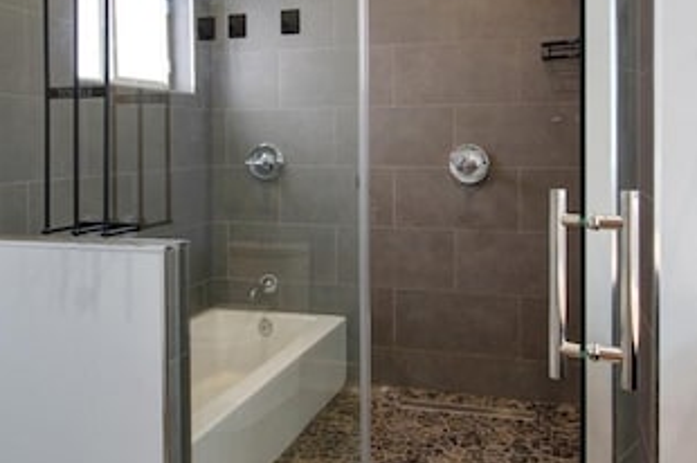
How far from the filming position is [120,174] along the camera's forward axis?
2.14 meters

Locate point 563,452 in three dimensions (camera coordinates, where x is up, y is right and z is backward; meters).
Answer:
(-0.93, 0.92, -2.89)

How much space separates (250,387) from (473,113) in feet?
5.82

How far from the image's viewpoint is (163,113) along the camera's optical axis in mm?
2099

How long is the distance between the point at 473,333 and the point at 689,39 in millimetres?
2113

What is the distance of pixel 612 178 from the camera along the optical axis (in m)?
1.24

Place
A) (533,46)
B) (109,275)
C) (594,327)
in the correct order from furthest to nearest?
(533,46) > (109,275) > (594,327)

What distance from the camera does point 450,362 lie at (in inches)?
135

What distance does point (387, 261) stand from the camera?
11.4ft

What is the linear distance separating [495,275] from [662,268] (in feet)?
5.59

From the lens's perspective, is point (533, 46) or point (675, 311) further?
point (533, 46)

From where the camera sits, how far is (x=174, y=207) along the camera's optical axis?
212 cm

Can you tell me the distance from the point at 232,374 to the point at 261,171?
0.67 meters

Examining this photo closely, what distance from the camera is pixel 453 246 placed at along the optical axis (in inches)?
132

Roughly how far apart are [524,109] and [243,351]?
184cm

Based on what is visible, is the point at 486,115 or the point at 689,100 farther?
the point at 486,115

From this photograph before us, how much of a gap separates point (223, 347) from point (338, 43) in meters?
1.05

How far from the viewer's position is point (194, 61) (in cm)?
206

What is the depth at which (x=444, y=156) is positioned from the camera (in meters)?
3.29

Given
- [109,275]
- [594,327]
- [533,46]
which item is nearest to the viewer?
[594,327]

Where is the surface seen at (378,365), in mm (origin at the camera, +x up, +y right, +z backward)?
(-698, 165, -3568)

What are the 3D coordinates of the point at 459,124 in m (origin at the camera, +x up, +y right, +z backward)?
(0.55, 0.57, -3.23)

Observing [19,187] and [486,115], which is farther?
[486,115]
